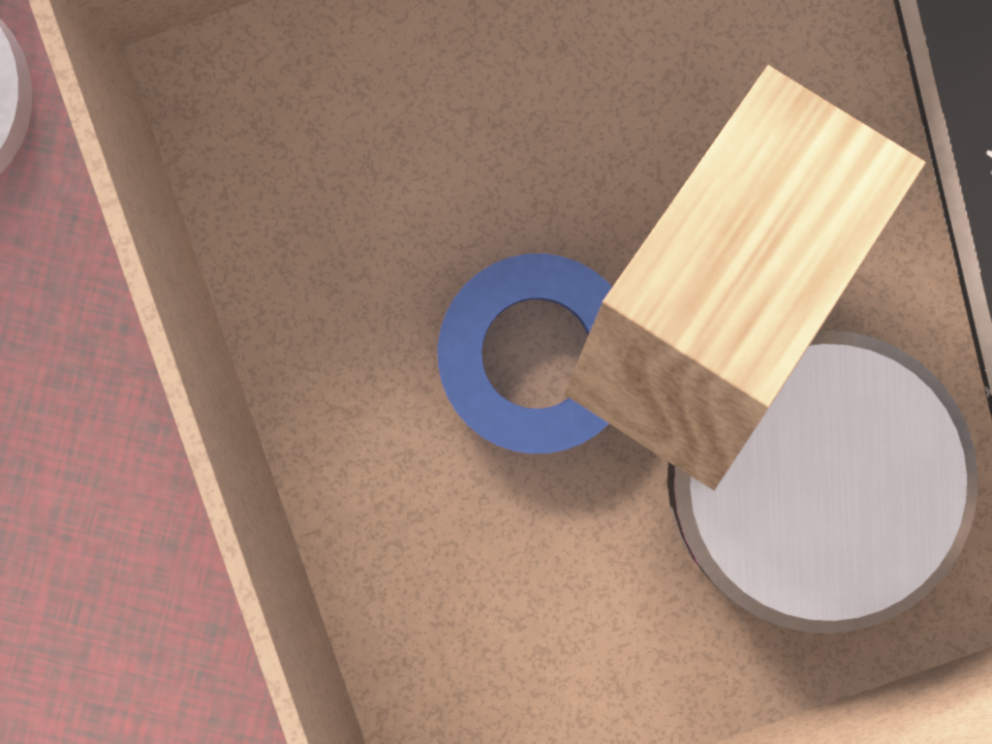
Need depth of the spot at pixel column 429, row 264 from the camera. 25.2 inches
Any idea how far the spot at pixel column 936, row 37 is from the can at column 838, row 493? 5.2 inches
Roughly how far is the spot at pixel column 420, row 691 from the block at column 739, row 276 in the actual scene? 6.9 inches
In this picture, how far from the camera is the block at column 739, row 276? 21.3 inches
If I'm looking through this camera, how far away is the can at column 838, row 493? 23.8 inches
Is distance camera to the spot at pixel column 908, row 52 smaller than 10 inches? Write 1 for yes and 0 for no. 0
